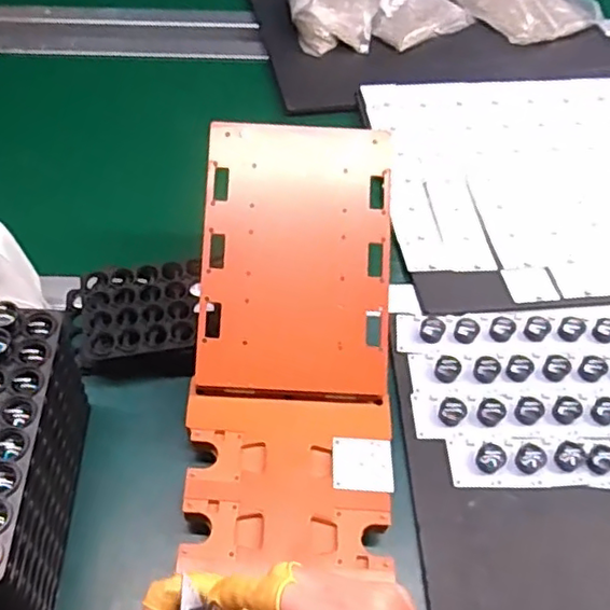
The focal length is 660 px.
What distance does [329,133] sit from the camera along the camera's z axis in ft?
1.956

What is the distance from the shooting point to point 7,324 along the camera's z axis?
1.458 feet

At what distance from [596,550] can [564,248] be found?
0.328m

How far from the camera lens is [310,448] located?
0.533m

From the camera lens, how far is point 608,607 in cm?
50.9

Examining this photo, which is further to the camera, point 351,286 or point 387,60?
point 387,60

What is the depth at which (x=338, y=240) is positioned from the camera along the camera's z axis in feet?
1.864

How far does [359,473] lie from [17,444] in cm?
26.0

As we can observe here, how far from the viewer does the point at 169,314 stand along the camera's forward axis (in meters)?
0.590

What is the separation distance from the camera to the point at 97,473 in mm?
541

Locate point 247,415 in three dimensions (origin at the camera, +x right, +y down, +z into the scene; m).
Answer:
(-0.049, 0.093, 0.543)

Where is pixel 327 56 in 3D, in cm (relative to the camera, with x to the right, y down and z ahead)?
(2.7, -33.8, 92.6)

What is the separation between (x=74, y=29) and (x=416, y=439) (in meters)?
0.745

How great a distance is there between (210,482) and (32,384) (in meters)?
0.159

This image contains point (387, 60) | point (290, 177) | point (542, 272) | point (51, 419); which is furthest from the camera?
point (387, 60)

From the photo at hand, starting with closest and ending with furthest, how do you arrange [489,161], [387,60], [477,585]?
[477,585] → [489,161] → [387,60]

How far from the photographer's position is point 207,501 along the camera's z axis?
0.496m

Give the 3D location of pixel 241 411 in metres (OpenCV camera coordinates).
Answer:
(-0.053, 0.089, 0.544)

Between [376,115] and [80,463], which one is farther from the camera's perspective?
[376,115]

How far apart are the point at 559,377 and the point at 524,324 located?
0.204ft

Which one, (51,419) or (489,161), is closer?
(51,419)

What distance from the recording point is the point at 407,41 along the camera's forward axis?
0.934 metres

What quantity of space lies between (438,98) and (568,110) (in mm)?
162
